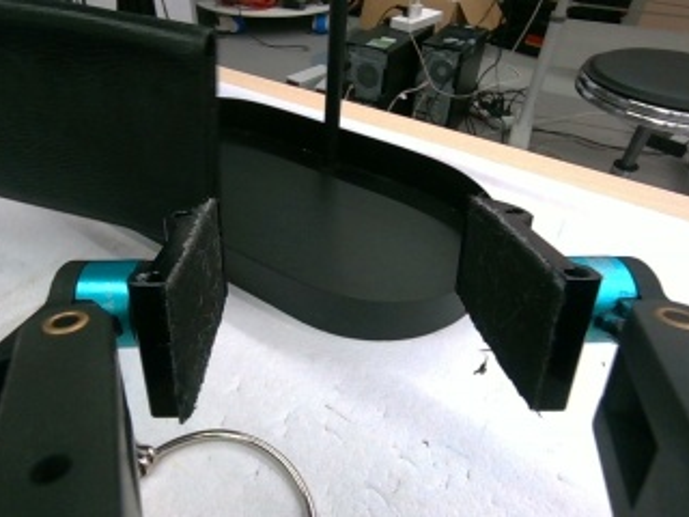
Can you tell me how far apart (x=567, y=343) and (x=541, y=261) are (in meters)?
0.01

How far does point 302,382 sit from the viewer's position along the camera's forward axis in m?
0.22

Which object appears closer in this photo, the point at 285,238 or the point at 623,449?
the point at 623,449

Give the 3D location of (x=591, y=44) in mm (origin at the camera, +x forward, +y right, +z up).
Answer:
(1548, 780, 682)

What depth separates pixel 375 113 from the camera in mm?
489

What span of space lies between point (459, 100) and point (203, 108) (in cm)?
169.3

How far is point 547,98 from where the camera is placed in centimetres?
214.1

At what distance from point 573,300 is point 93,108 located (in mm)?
189

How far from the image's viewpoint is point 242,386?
21.9cm

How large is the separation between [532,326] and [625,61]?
3.574 ft

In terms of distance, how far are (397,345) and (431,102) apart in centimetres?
158.3

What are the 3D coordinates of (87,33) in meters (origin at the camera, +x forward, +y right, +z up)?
(0.167, -0.097, 0.085)

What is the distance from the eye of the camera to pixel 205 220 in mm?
97

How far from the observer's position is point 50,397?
0.177 feet

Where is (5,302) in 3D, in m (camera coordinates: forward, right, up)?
(0.246, -0.190, -0.025)

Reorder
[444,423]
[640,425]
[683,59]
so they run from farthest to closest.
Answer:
[683,59] > [444,423] > [640,425]

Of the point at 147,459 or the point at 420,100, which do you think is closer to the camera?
the point at 147,459

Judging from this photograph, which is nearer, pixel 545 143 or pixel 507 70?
pixel 545 143

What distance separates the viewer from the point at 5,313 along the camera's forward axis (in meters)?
0.24

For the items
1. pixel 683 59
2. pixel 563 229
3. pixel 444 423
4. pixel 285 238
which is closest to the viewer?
pixel 444 423

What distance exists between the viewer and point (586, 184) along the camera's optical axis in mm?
400

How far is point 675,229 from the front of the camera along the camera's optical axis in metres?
0.34

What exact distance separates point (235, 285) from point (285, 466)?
0.11 m
